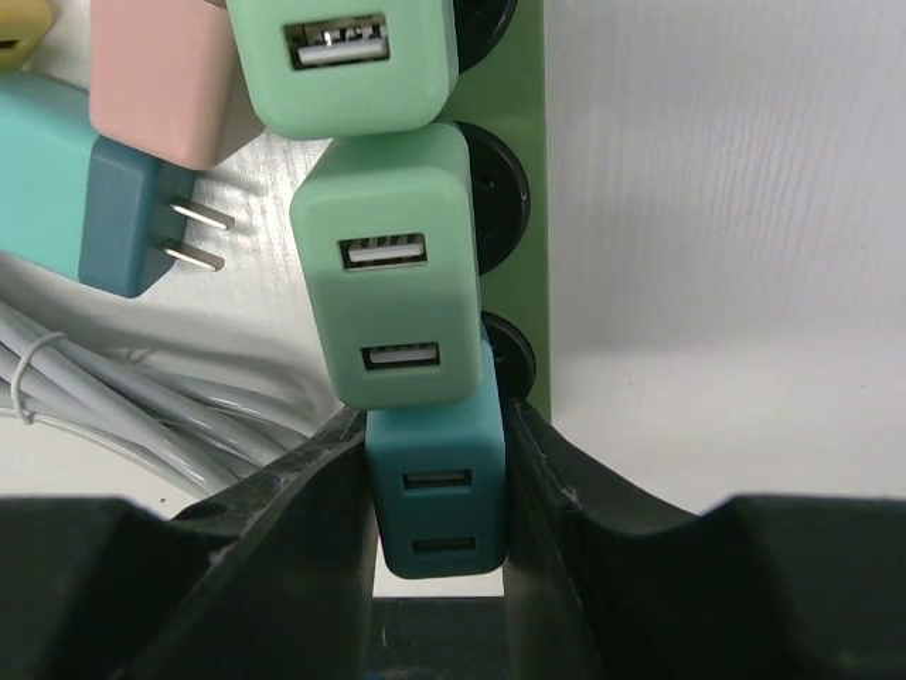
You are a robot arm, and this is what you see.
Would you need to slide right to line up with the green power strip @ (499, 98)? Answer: Yep
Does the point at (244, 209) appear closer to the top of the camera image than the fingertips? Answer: Yep.
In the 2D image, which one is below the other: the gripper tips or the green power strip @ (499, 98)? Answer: In the 2D image, the gripper tips are below the green power strip @ (499, 98).
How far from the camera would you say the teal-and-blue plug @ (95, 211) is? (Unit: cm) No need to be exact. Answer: I'd estimate 13 cm.
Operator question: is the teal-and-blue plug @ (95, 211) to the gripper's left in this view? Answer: Yep
